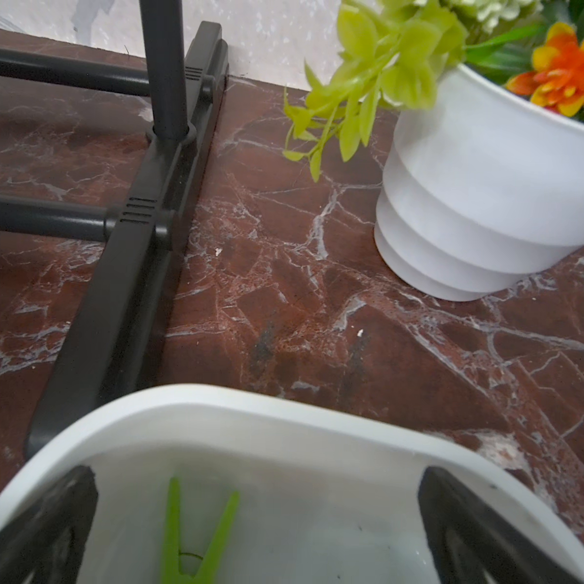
For the TCP to aim directly at the green clothespin, the required in-plane correction is 31 millimetres left and 46 millimetres down.
